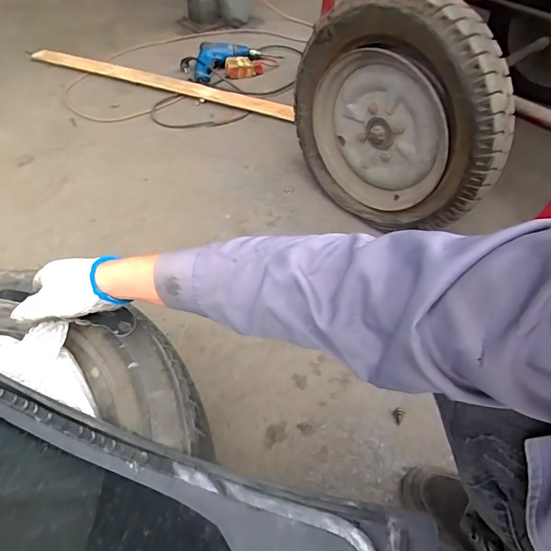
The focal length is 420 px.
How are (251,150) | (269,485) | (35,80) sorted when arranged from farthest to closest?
(35,80) → (251,150) → (269,485)

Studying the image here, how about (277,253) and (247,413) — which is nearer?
(277,253)

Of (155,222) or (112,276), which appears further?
(155,222)

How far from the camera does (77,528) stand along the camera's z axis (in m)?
0.386

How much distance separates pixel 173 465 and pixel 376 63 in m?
0.764

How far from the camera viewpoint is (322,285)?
0.346 m

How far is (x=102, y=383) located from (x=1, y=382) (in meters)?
0.110

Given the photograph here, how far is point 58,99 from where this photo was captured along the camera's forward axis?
4.220 ft

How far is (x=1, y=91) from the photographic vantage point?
4.266 ft

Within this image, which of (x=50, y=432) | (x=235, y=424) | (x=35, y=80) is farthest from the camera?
(x=35, y=80)

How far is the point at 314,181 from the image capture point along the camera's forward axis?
105.5 centimetres

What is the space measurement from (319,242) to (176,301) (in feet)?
0.503

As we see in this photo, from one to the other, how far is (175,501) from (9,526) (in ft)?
0.523

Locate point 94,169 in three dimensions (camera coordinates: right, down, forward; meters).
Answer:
(-0.479, -0.281, 1.076)

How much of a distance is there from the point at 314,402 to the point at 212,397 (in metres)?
0.171

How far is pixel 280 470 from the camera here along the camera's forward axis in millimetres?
626

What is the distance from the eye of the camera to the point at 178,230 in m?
0.945

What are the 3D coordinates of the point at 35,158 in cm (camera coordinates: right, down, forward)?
(-65.6, -32.1, 110.1)

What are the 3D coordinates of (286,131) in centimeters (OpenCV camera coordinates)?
(3.2, -42.5, 121.7)

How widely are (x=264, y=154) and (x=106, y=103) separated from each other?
546mm

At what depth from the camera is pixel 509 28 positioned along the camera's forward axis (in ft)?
4.192

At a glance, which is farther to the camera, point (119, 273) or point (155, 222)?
point (155, 222)

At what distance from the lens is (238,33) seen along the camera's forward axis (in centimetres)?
170.4
